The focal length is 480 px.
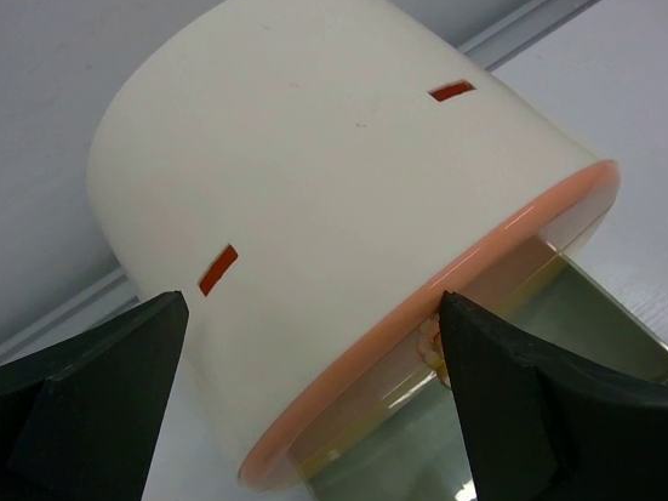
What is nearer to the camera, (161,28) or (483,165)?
(483,165)

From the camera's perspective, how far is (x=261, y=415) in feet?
0.520

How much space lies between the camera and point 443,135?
173 mm

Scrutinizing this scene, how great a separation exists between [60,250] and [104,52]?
0.208 metres

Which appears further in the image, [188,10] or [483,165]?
[188,10]

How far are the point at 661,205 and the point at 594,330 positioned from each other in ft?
0.502

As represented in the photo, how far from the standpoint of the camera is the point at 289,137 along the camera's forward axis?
18.0 cm

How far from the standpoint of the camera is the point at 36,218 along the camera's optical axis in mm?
404

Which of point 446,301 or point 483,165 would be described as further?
point 483,165

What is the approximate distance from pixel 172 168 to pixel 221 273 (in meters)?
0.052

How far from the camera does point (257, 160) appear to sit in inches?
7.07

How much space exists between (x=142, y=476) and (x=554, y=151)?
16.9cm

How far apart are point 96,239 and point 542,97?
17.73 inches

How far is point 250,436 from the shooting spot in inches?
6.34

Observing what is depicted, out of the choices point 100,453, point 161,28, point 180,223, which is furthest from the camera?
point 161,28

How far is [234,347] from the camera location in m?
0.168

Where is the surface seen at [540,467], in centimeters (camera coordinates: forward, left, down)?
(8.1, -3.5, 3.7)

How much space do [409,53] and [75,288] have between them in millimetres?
435

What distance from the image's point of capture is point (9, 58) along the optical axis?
0.974 feet

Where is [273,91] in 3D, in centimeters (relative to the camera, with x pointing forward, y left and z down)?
(19.0, 2.4, -6.4)

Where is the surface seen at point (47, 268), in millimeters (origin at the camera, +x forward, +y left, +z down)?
(454, 277, 18)

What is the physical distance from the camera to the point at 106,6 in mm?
304

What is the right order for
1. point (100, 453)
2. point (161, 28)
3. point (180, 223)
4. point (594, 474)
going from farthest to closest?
point (161, 28) > point (180, 223) > point (100, 453) > point (594, 474)
